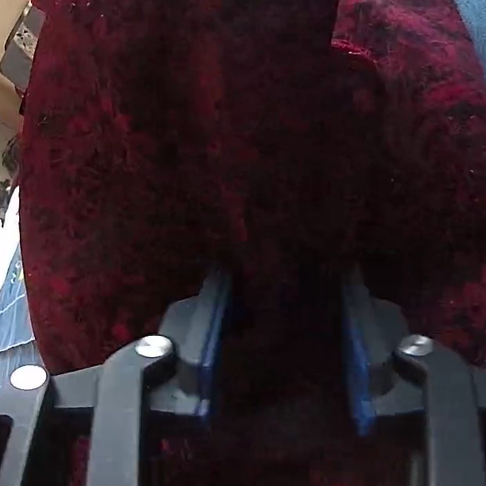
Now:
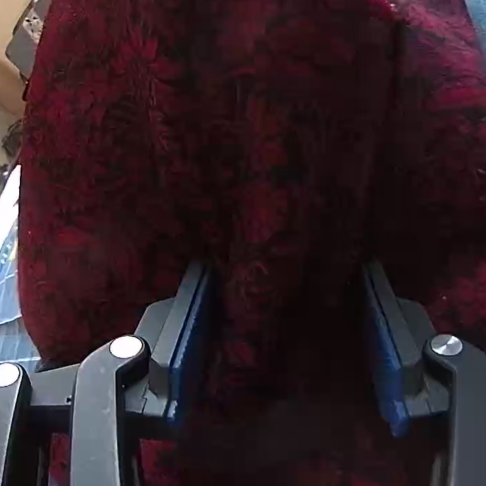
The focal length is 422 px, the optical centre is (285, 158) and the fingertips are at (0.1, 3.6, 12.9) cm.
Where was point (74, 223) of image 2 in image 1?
[75, 245]
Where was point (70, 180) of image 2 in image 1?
[66, 206]
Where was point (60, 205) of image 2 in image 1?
[60, 230]
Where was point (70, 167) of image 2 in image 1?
[65, 195]
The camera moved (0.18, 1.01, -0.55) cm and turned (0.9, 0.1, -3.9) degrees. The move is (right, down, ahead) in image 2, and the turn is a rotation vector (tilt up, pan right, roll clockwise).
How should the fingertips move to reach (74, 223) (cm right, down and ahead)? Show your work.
Same point in image 1: (75, 245)
Lens distortion: too large to triangulate
Estimated depth ≈ 11.7 cm
Right of the camera ≈ -6.5 cm
Down from the camera ≈ 2.0 cm
Offset = (right, down, depth) - fingertips = (-6.5, 2.0, 11.7) - (0.1, 3.6, 12.9) = (-6.6, -1.6, -1.2) cm
If I closed now, would that point be between the fingertips? no
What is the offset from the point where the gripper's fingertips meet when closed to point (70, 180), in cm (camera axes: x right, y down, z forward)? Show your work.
Same point in image 1: (66, 206)
Lens distortion: too large to triangulate
Estimated depth ≈ 11.7 cm
Right of the camera ≈ -6.6 cm
Down from the camera ≈ 0.7 cm
Offset = (right, down, depth) - fingertips = (-6.6, 0.7, 11.7) - (0.1, 3.6, 12.9) = (-6.7, -2.9, -1.2) cm
If I closed now, would that point be between the fingertips? no
